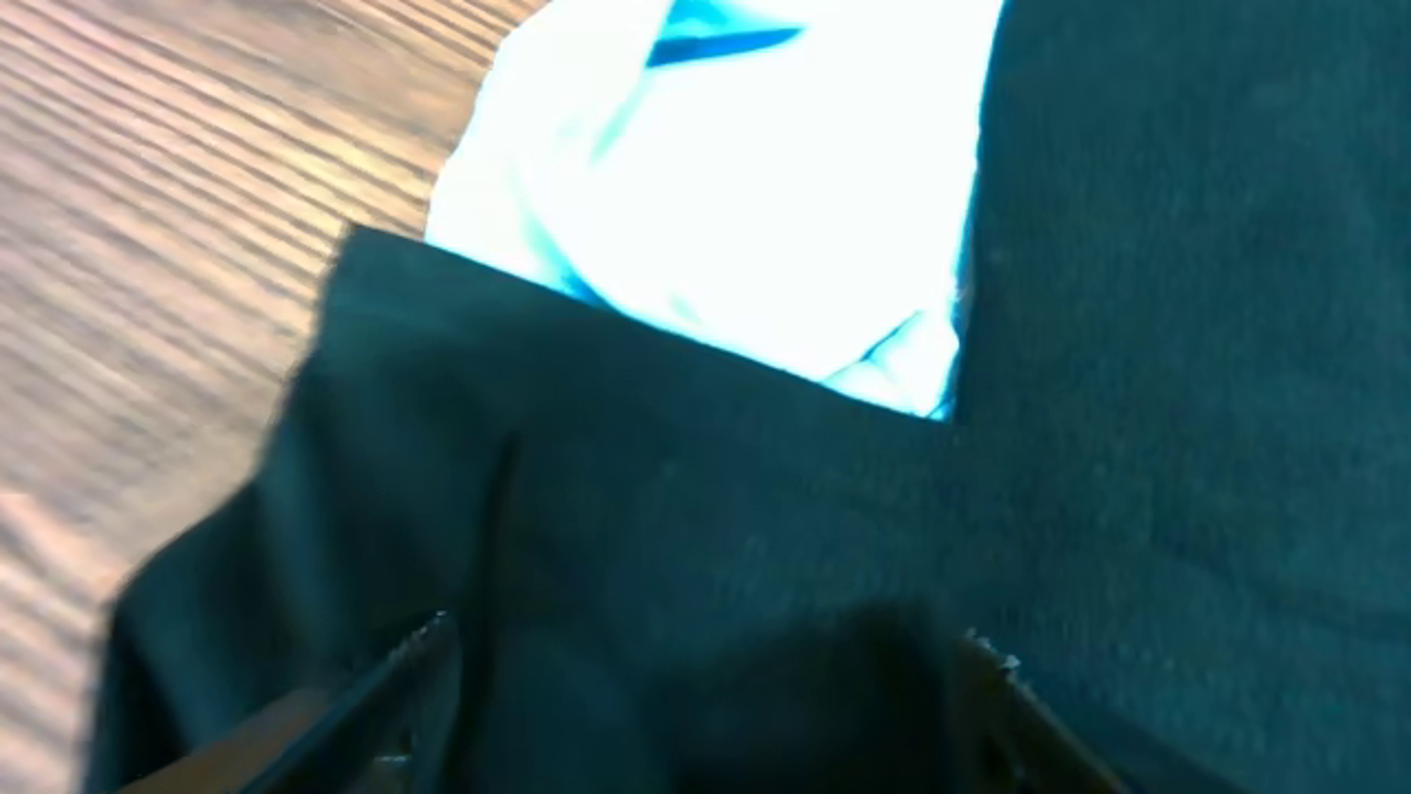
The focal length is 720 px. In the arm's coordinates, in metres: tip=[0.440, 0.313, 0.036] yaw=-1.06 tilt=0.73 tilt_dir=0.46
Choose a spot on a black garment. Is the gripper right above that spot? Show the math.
Black garment: at (684, 526)
Going straight down, the gripper lands at: (695, 643)
Gap right in the image: about -0.002 m
Gap up in the image: about 0.019 m
Image right, in the arm's axes = (cos(yaw), sin(yaw)) = (cos(-1.06), sin(-1.06)) = (0.489, -0.872)
Image up, in the arm's axes = (-sin(yaw), cos(yaw)) = (0.872, 0.489)
Move = gap right * image right + gap up * image up = -0.002 * (0.489, -0.872) + 0.019 * (0.872, 0.489) = (0.016, 0.011) m
Goal = tip + move = (0.440, 0.313) + (0.016, 0.011) = (0.456, 0.324) m
Distance to move = sqrt(0.016^2 + 0.011^2) = 0.019 m
Lined up (within 0.02 m)? 0.019 < 0.02, so yes
